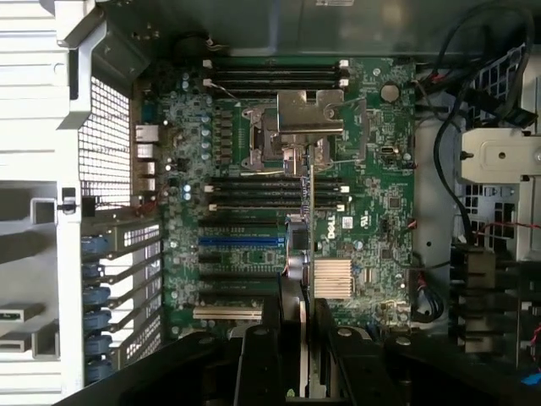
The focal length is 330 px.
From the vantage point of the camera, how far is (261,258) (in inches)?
14.84

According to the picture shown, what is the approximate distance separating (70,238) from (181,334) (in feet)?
0.655

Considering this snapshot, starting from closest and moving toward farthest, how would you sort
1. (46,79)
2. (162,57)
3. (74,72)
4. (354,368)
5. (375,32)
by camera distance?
(354,368) < (74,72) < (375,32) < (162,57) < (46,79)

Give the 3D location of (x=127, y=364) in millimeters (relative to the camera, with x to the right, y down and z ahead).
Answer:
(-125, 137, 288)

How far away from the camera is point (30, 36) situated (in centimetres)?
39.3

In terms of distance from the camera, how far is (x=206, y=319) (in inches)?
14.90

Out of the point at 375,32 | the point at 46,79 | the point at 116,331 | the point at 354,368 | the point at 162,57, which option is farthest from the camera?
the point at 46,79

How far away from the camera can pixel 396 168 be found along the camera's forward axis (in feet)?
1.211

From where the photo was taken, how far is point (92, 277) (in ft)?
0.863

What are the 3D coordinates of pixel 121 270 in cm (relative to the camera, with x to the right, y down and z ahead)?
(-12.9, 5.5, 28.6)

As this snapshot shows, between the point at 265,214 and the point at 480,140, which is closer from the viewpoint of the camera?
the point at 480,140

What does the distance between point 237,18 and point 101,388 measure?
305 mm

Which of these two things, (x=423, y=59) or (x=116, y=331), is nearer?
(x=116, y=331)

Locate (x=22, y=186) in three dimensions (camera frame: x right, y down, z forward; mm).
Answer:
(-301, -25, 400)

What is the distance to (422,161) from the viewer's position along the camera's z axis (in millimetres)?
377

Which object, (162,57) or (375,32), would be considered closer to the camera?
(375,32)

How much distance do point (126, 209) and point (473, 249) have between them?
13.07 inches

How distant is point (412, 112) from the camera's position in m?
0.367

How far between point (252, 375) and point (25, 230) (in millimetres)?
434

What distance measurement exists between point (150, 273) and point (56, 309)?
0.158 meters

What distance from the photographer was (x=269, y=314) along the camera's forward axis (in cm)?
12.9

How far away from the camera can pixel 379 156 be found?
0.369 metres

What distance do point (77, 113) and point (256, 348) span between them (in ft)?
0.739
